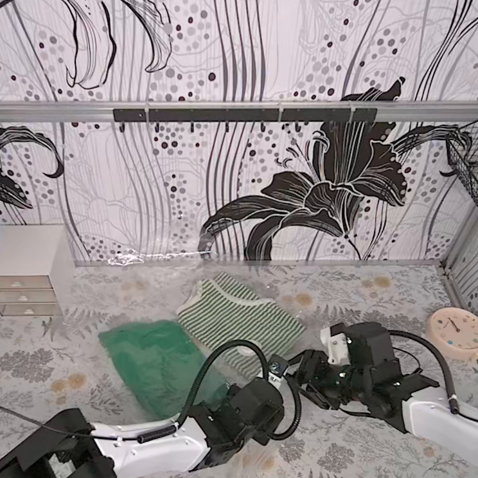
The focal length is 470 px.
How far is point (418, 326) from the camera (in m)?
1.102
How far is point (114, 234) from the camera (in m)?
1.199
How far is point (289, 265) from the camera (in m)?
1.237
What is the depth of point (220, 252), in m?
1.254
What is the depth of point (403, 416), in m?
0.637
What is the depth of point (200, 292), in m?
1.141
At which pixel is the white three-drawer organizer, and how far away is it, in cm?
(26, 270), 102.5 cm
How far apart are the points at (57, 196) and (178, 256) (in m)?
0.336
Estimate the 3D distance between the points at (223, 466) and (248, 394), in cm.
28.9
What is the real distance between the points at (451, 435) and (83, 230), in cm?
93.7
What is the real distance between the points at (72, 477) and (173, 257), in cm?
85.4
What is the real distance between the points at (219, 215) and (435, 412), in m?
0.722
